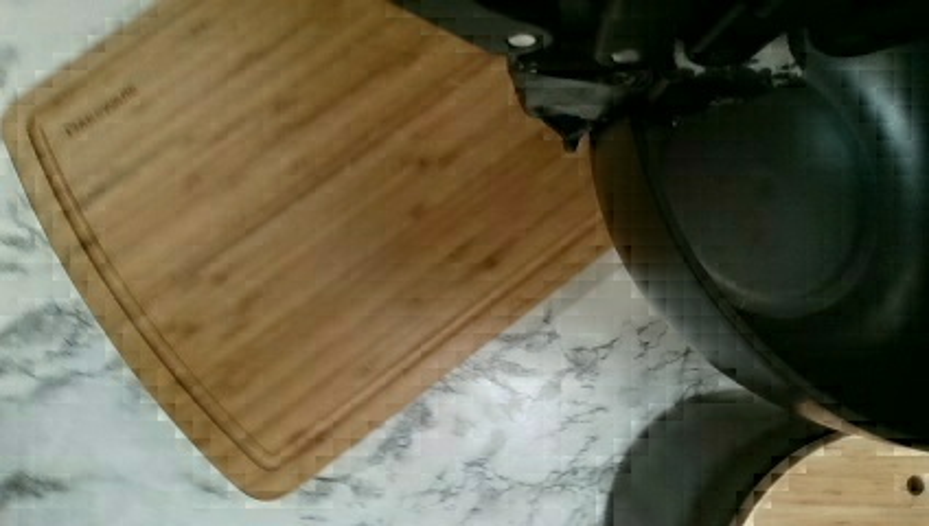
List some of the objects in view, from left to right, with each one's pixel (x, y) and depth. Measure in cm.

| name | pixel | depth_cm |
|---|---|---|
| wooden cutting board | [290, 220] | 40.0 |
| wooden cutting board | [851, 481] | 25.4 |

